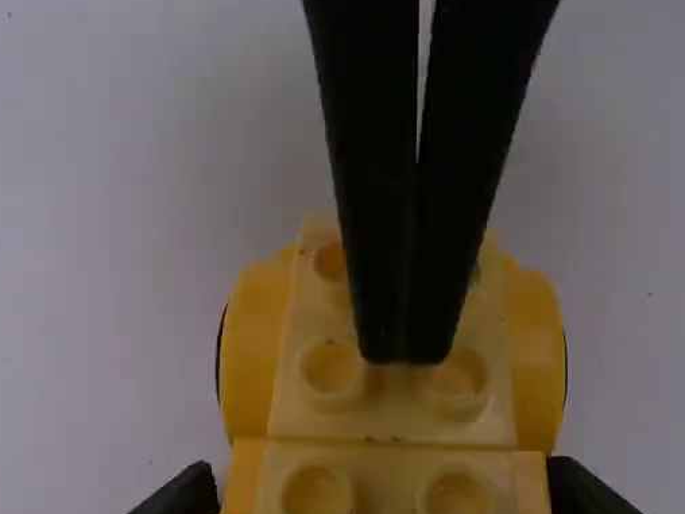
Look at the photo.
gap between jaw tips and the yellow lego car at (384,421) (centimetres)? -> The yellow lego car at (384,421) lies roughly 4 centimetres from the fingertips.
